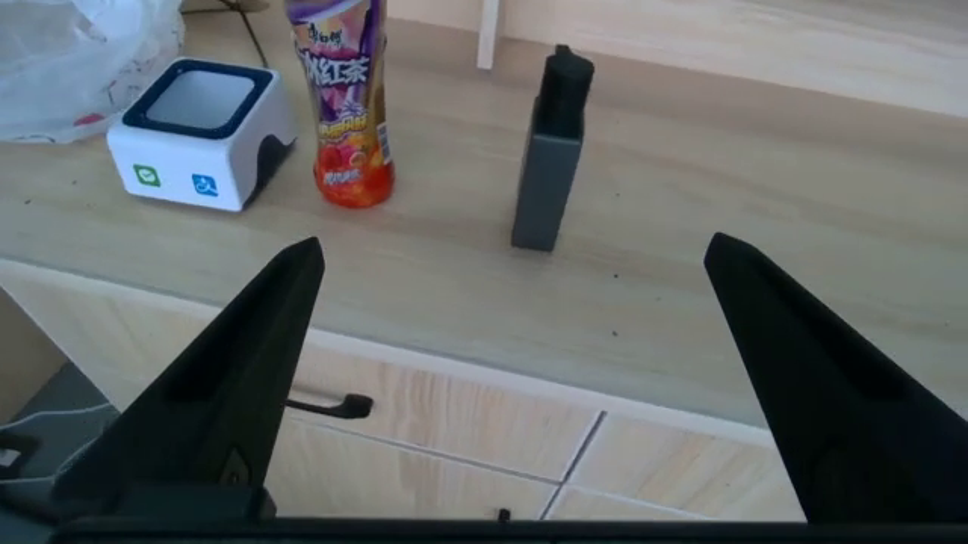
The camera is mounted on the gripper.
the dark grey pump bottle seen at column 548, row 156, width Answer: 3.4 centimetres
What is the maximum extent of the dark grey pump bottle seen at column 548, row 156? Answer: 13.9 centimetres
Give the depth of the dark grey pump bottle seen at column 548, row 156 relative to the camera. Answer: 32.2 centimetres
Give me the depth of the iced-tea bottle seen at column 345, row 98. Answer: 33.1 centimetres
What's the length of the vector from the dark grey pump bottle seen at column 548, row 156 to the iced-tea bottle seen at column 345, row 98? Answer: 14.1 centimetres
